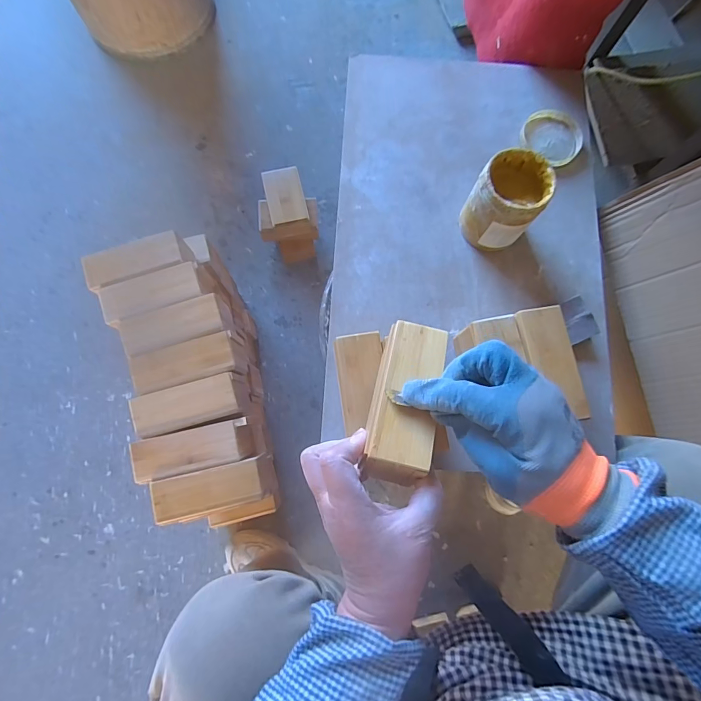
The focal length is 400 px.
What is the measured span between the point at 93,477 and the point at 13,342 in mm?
357

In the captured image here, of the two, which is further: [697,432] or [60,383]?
[60,383]

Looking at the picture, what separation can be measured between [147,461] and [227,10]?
1.259m

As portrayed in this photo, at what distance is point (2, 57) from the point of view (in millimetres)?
1051

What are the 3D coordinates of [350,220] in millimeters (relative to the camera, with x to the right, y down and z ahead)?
(0, -175, 541)

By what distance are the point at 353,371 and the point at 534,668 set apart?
33.2cm

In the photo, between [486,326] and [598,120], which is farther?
[598,120]

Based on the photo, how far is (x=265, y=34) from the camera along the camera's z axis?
1.098m

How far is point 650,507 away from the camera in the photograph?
24.2 cm

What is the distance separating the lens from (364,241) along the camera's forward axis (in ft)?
1.759

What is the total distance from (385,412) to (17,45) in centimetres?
145.5

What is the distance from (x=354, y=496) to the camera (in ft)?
0.940

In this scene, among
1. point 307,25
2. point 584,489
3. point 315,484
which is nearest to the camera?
point 584,489

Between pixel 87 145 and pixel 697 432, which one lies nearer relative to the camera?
pixel 697 432

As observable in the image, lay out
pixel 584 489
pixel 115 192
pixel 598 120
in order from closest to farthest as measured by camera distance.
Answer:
pixel 584 489 < pixel 598 120 < pixel 115 192

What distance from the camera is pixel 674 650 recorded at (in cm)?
27.3

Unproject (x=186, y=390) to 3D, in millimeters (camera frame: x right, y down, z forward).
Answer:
(-203, 49, 493)

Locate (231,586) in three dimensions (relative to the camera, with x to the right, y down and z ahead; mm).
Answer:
(-106, 212, 359)

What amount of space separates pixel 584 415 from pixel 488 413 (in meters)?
0.220

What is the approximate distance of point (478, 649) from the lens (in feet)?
1.399

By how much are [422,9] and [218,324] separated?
1.157 metres

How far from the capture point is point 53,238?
930mm

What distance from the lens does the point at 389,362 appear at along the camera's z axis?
0.338 metres
